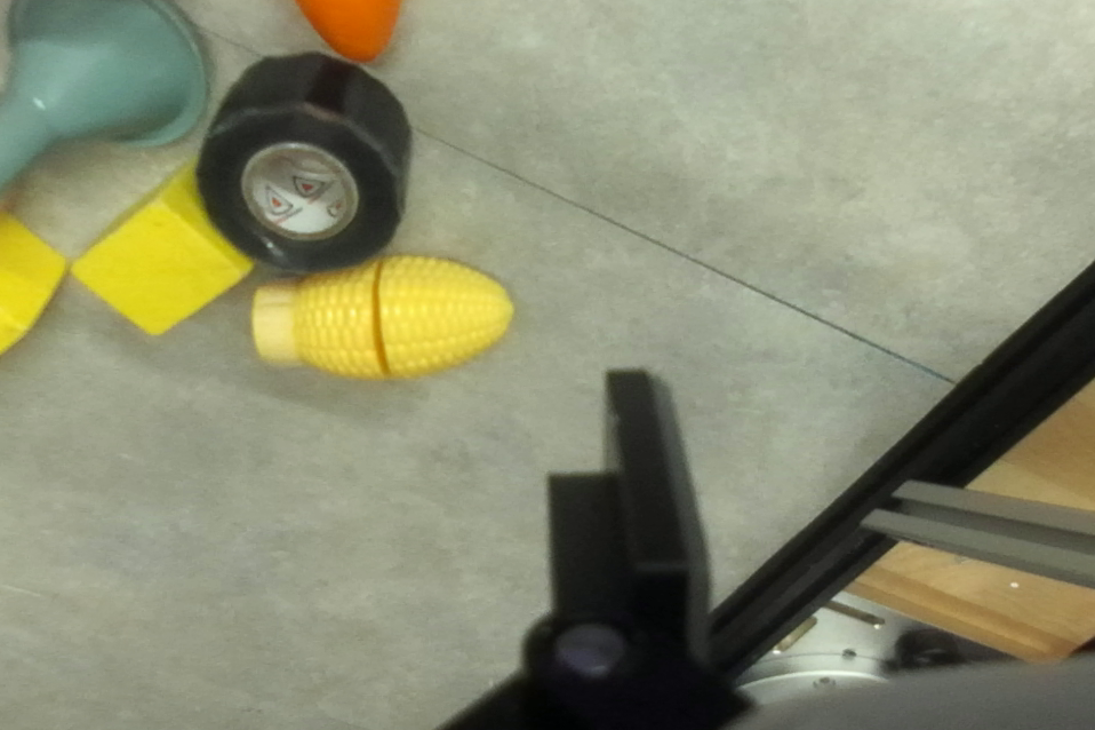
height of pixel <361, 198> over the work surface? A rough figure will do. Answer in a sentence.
It's 3cm up.
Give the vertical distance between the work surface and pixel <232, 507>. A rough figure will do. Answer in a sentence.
It's 0cm up.
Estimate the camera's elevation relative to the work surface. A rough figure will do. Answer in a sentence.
It's 31cm up.
